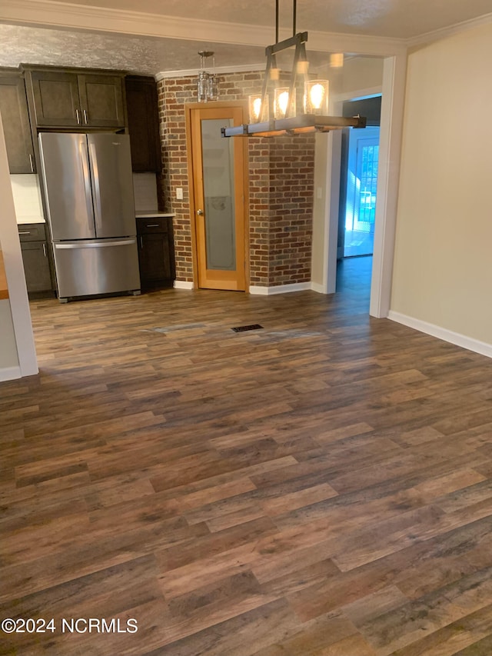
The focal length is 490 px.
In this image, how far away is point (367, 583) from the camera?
180cm

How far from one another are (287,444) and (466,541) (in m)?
1.00

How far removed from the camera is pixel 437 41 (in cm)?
395

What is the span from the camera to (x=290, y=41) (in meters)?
2.26

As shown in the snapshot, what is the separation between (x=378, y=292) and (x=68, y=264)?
3394mm

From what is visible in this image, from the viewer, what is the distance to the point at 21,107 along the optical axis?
529 cm

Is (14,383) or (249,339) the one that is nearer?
(14,383)

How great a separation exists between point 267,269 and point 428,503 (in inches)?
154

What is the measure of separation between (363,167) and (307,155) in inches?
112

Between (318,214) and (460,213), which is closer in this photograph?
(460,213)

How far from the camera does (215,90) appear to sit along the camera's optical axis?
151 inches

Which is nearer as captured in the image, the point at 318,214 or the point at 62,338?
the point at 62,338

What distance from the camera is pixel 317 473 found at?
2459 mm

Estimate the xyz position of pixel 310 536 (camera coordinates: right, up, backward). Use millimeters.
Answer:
(270, -865, -2039)

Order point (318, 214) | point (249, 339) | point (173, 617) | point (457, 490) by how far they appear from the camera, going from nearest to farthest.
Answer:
point (173, 617)
point (457, 490)
point (249, 339)
point (318, 214)

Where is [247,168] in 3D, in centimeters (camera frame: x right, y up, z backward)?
(1, 183, -561)

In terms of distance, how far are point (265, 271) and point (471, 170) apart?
2.58 metres

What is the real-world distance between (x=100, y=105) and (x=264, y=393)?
402cm

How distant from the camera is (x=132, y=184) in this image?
5.61 m

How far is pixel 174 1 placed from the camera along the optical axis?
300cm

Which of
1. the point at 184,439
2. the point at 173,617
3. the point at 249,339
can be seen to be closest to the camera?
the point at 173,617

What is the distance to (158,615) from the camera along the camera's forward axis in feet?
5.51

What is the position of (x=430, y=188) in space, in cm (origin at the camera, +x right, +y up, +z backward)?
(160, 121, -425)
